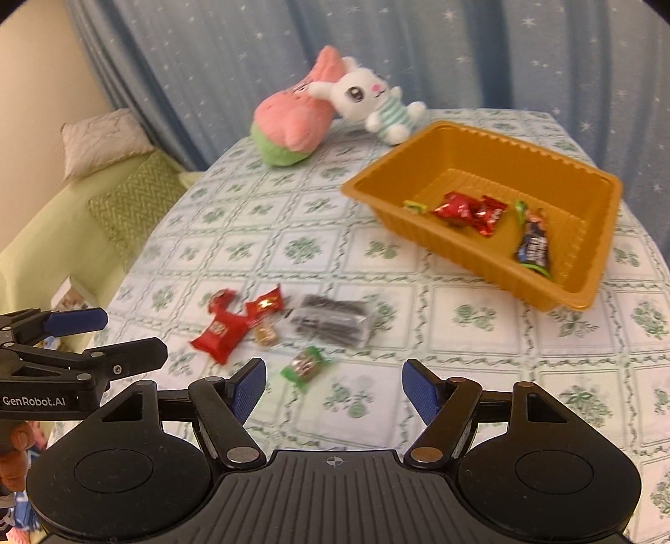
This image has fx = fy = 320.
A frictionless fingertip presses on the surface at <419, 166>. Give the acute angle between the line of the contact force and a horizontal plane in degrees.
16

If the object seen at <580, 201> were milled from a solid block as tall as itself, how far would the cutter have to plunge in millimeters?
63

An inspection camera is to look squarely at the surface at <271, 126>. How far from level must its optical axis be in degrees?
39

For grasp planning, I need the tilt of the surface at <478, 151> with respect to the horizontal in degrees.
78

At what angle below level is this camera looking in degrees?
45

